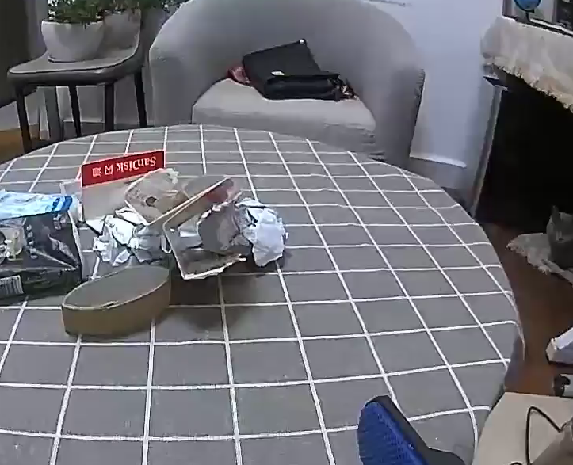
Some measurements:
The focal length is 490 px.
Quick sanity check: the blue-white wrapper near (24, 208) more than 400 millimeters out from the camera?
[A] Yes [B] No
[B]
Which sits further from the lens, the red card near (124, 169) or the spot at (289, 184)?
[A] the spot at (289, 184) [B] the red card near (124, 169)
[A]
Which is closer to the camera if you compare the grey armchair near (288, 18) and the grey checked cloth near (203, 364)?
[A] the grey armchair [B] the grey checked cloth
[B]
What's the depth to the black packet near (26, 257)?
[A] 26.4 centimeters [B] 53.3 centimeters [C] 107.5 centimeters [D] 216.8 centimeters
[A]
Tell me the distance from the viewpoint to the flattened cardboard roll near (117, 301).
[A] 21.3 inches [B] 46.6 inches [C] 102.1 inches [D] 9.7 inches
[D]
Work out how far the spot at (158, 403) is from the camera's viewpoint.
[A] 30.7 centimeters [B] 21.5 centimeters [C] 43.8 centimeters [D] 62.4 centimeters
[B]
